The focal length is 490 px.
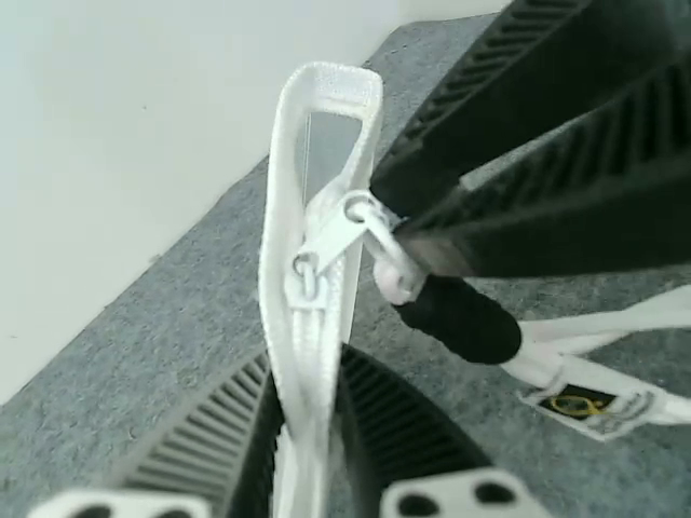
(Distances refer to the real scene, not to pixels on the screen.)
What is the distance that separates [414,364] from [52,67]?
0.435 m

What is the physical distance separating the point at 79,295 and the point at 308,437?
489 mm

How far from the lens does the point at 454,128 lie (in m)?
0.098

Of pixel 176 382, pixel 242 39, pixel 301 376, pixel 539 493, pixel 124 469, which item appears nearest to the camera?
pixel 124 469

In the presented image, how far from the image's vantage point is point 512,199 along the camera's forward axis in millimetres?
73

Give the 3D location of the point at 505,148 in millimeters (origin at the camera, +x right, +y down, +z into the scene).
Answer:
(33, -24, 102)

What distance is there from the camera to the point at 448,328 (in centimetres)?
12.2

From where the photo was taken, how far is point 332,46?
0.732 meters

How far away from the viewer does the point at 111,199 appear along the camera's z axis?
1.735ft

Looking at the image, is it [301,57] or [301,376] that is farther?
[301,57]

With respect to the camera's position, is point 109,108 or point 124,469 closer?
point 124,469

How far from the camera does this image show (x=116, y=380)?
0.436 m

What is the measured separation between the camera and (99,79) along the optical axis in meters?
0.498

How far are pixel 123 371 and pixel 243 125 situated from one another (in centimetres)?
34.9

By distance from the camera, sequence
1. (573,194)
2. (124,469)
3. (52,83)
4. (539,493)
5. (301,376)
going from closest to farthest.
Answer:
1. (573,194)
2. (124,469)
3. (301,376)
4. (539,493)
5. (52,83)

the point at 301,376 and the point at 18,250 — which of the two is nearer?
the point at 301,376

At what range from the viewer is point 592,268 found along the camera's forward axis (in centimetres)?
6.5

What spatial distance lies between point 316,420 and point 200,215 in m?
0.539

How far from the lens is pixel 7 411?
46.8 cm

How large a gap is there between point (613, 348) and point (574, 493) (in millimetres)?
83

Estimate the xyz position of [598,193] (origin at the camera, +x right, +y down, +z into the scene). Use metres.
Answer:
(0.031, -0.008, 0.061)

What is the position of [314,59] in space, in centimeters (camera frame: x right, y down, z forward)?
(-4.6, -29.5, 71.3)
